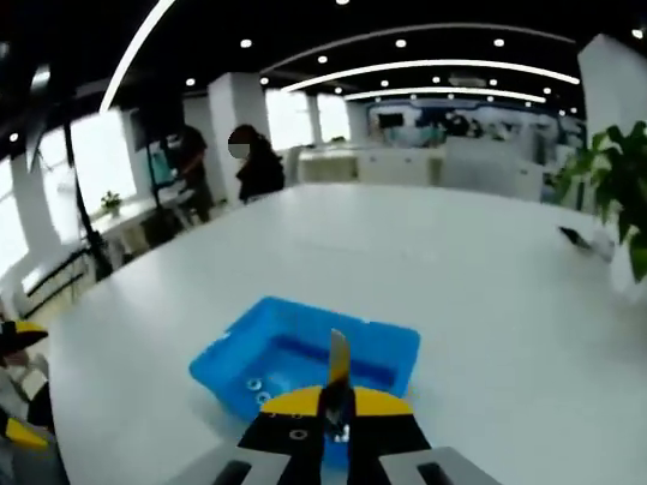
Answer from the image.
Query: Taking 0.11 m as the threshold, is the shallow blue plastic container at 309,354 beyond it from the camera?
Result: Yes.
Query: I'm wondering how far the shallow blue plastic container at 309,354 is from the spot at pixel 412,358.
Result: 0.117 m.
Query: The spot at pixel 376,238 — depth?
Result: 0.515 m.
